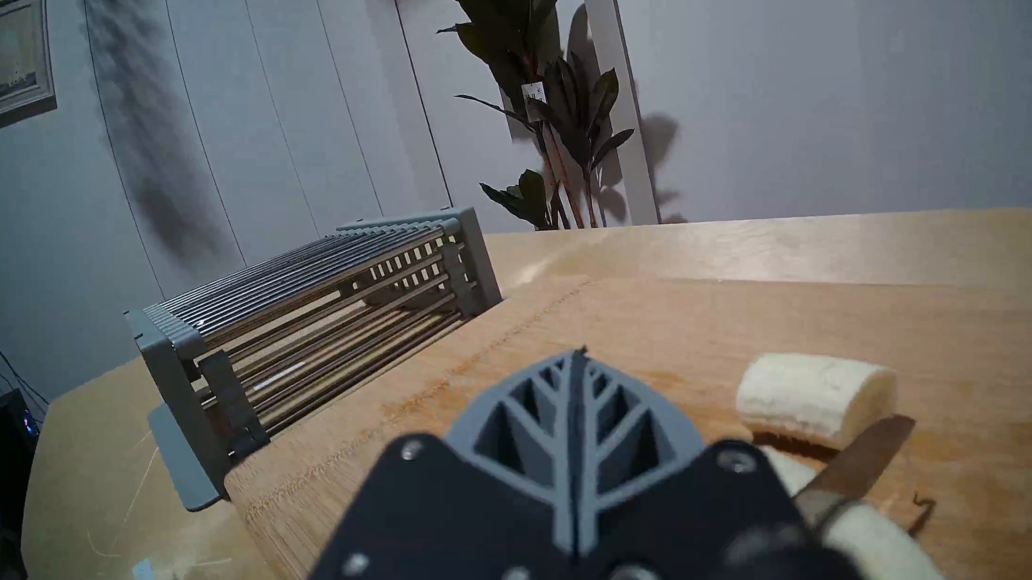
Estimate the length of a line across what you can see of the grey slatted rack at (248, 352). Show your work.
True size ≈ 22.3 cm
Opposite edges: (167, 407), (493, 277)
Size in pixels = √((493 − 167)² + (407 − 277)²) = 351 px
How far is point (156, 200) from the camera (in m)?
1.783
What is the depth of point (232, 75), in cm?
203.6
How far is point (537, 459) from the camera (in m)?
0.075
